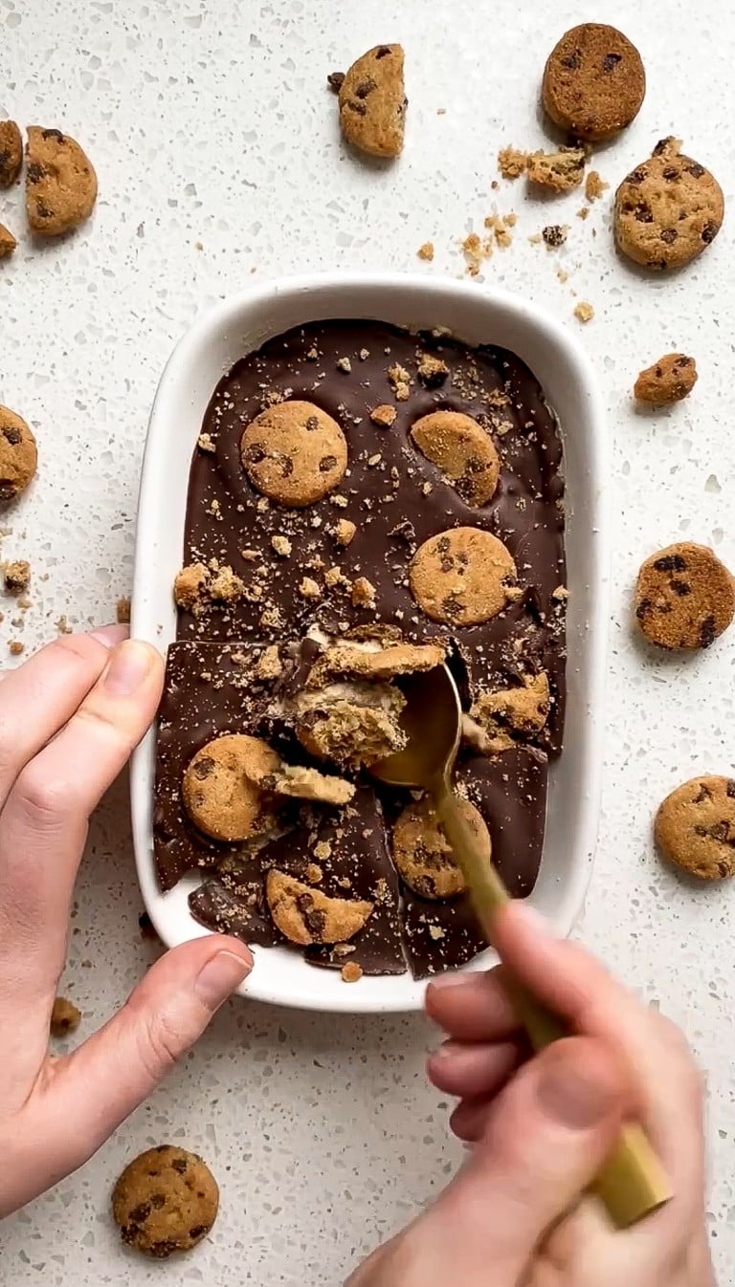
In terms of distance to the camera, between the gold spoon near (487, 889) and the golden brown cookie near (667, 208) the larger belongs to the golden brown cookie.
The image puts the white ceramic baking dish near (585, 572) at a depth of 447 millimeters.
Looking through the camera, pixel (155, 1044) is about 424 millimeters away.
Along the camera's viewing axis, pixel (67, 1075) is 420 millimeters out.
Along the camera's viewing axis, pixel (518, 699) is 448 millimeters out.
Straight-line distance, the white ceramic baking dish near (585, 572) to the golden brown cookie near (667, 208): 108 millimeters.
